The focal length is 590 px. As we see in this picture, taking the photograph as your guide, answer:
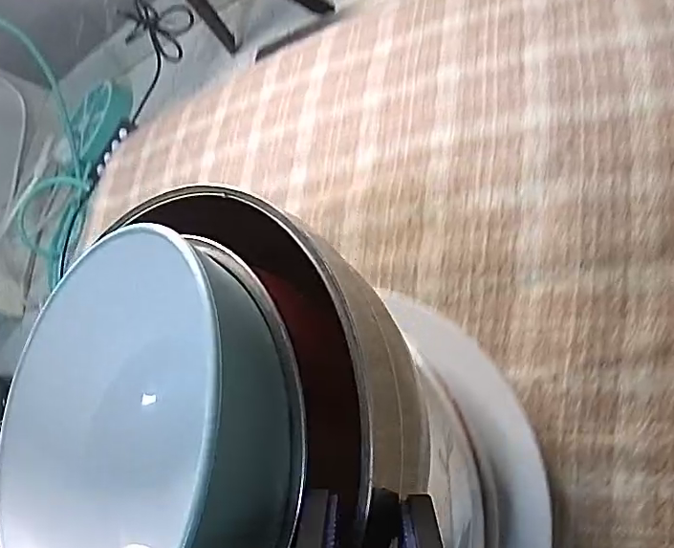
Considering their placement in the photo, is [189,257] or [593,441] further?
[593,441]

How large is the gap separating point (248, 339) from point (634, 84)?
0.208m

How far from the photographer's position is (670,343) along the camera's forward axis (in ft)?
0.622

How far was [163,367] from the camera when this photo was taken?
0.479 feet

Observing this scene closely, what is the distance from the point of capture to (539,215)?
0.238 m

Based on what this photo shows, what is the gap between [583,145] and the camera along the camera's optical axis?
234 mm

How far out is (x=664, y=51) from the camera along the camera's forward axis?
22.1cm

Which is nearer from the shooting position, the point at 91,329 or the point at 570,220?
the point at 91,329

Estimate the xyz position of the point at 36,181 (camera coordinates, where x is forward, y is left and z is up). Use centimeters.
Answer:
(57.8, 32.4, 11.0)

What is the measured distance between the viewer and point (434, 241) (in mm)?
267

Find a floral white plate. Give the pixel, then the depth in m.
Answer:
(499, 481), 0.187 m

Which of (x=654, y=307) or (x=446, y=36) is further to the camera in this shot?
(x=446, y=36)

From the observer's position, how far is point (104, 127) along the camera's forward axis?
0.593m

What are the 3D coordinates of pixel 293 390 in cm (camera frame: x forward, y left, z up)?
(11.9, 0.9, -2.4)

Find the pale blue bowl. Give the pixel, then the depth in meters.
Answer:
(155, 445), 0.146 meters

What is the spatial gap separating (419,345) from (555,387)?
5.6 cm

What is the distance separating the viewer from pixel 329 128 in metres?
0.339

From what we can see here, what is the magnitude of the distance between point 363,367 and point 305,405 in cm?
1.5

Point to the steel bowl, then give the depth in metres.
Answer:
[393,378], 0.126 metres

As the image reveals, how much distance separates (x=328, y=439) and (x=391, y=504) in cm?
1.9
